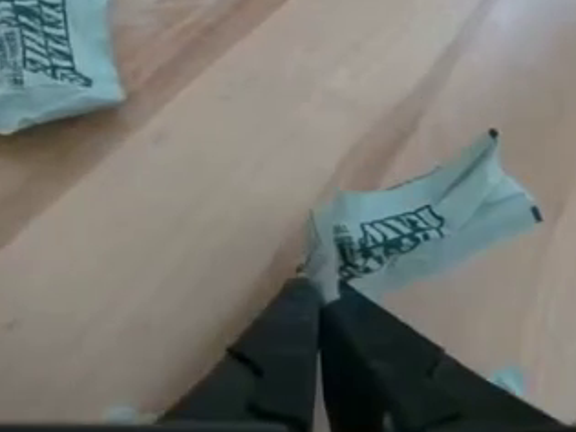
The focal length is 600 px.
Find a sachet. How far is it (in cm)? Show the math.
Location: (417, 227)
Endpoints: (399, 183), (437, 273)
Apparent size = √((437 - 399)² + (273 - 183)²) = 98 px
Actual size ≈ 2.1 cm
Depth = focal length · actual size / apparent size = 600 · 2.1 / 98 = 12.9 cm
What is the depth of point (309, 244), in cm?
12.0
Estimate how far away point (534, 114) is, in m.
0.173
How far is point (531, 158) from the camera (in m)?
0.163
